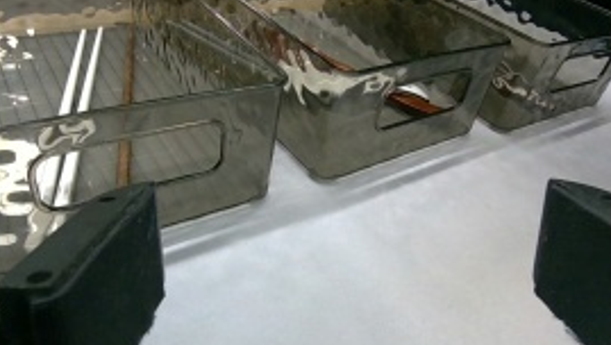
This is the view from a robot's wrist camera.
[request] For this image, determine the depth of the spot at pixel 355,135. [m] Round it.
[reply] 0.29 m
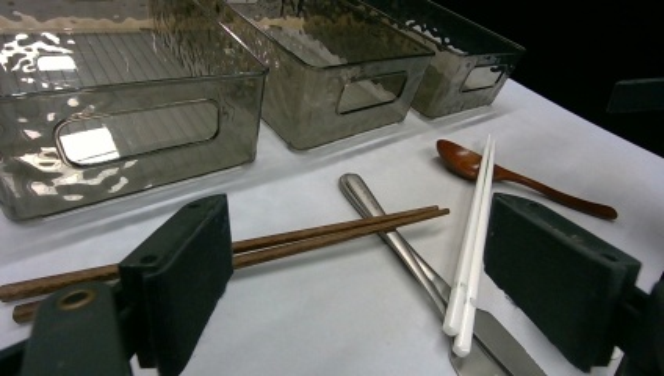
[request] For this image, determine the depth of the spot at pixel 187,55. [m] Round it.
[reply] 0.32 m
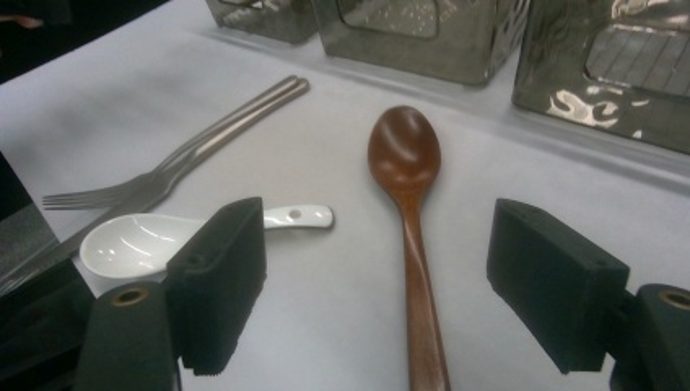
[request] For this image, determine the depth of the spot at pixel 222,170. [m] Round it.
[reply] 0.24 m
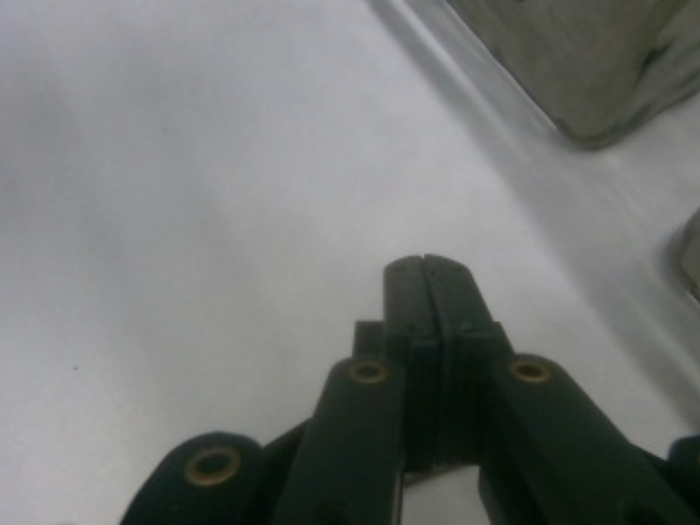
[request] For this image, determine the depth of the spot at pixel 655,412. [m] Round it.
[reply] 0.11 m
